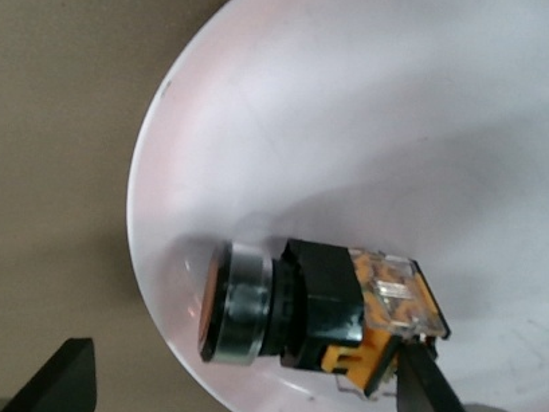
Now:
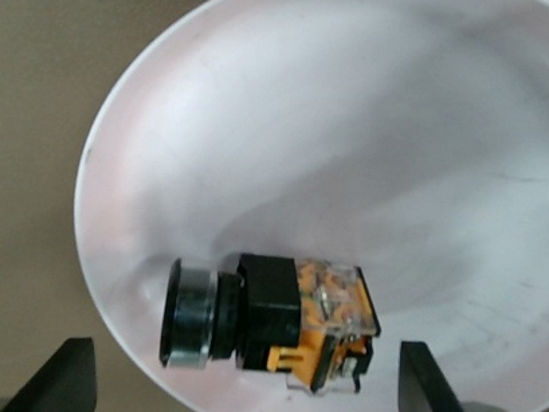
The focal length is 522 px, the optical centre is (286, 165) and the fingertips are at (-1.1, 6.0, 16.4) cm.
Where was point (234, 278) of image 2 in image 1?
[285, 265]
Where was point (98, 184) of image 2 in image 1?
[163, 127]
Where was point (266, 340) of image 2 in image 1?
[326, 337]
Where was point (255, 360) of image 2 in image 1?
[310, 359]
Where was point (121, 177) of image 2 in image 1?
[188, 122]
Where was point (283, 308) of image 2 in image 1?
[345, 302]
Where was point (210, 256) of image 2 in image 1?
[264, 238]
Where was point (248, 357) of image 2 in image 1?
[304, 355]
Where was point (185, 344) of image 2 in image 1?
[235, 338]
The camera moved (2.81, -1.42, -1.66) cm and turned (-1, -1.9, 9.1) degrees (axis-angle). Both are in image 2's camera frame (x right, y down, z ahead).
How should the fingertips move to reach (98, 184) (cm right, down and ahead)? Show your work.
Same point in image 1: (163, 127)
Lens distortion: small
Corrected for the turn = (163, 127) rotated by (1, 1.9, -9.1) degrees = (176, 137)
Shift in x = 176 - 98 = 78 px
Pixels from centre = 176 - 286 = -110 px
Depth = (focal length * move right - pixels from centre * move ahead) / shift = (522 * 2.81 - (-110) * (-1.66)) / 78 = (1466.82 - 182.6) / 78 = 1284.22 / 78 = 16.5 cm
Right of the camera = (x - centre x) * depth / focal length = (98 - 286) * 16.5 / 522 = -5.9 cm
Down from the camera = (y - centre y) * depth / focal length = (184 - 165) * 16.5 / 522 = 0.6 cm
Offset = (right, down, depth) - fingertips = (-5.9, 0.6, 16.5) - (-1.1, 6.0, 16.4) = (-4.8, -5.4, 0.1) cm
Would the fingertips close on that exact spot? no
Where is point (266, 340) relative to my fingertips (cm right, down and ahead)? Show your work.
Same point in image 1: (326, 337)
Lens distortion: small
Corrected for the turn = (326, 337) rotated by (1, 1.9, -9.1) degrees = (369, 318)
Shift in x = 369 - 266 = 103 px
Pixels from centre = 369 - 286 = 83 px
Depth = (focal length * move right - pixels from centre * move ahead) / shift = (522 * 2.81 - 83 * (-1.66)) / 103 = (1466.82 - (-137.78)) / 103 = 1604.6 / 103 = 15.6 cm
Right of the camera = (x - centre x) * depth / focal length = (266 - 286) * 15.6 / 522 = -0.6 cm
Down from the camera = (y - centre y) * depth / focal length = (340 - 165) * 15.6 / 522 = 5.2 cm
Offset = (right, down, depth) - fingertips = (-0.6, 5.2, 15.6) - (-1.1, 6.0, 16.4) = (0.5, -0.8, -0.8) cm
Would the fingertips close on that exact spot? yes
